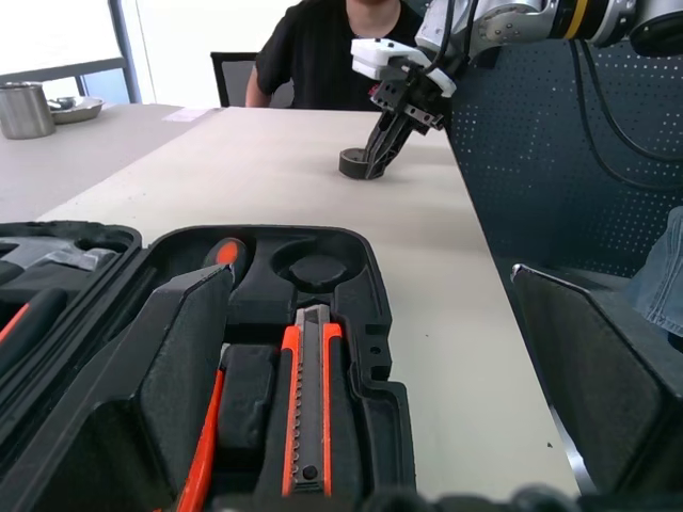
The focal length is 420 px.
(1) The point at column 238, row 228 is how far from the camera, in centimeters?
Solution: 28.3 cm
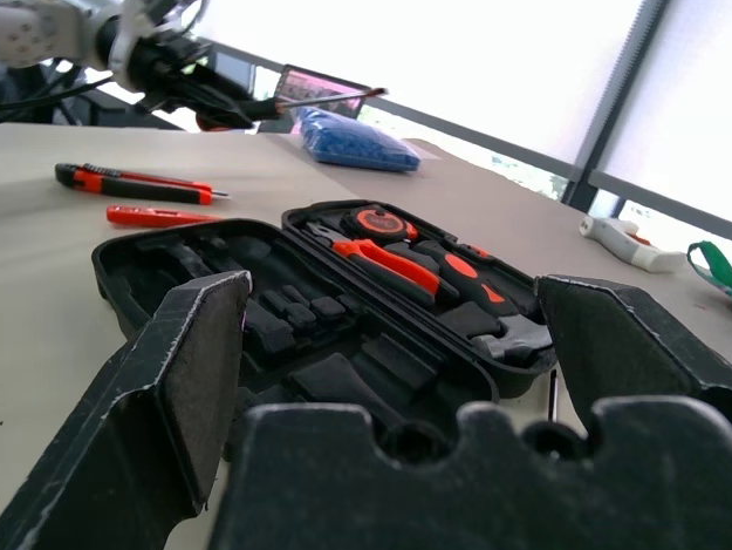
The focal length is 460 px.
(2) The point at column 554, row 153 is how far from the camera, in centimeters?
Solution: 90.0 cm
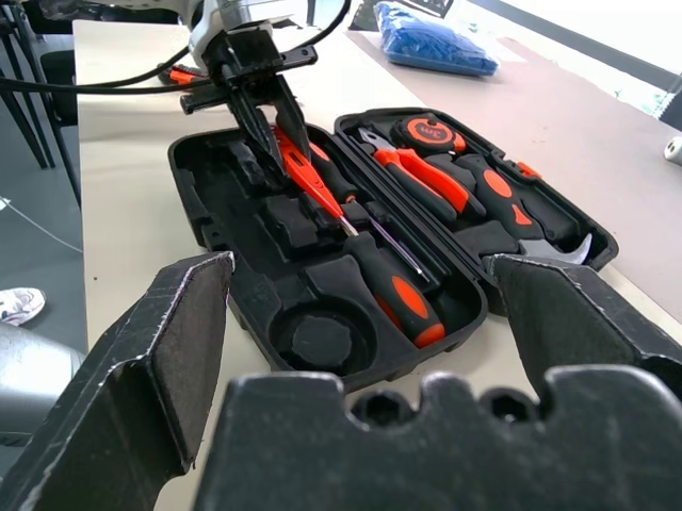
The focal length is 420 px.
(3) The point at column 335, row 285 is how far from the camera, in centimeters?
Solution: 25.5 cm
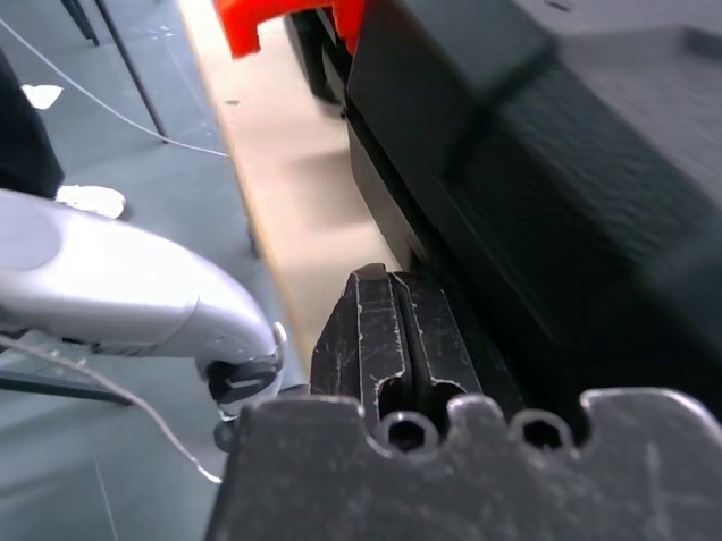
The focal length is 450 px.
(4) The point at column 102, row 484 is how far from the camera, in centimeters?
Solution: 81.6 cm
